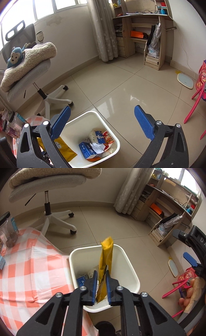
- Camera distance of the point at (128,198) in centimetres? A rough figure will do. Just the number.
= 91
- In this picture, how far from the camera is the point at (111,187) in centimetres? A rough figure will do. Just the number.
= 93
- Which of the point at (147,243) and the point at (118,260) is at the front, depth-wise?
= point at (118,260)
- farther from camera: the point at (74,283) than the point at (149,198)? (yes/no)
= No.
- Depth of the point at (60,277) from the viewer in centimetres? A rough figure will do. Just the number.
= 21
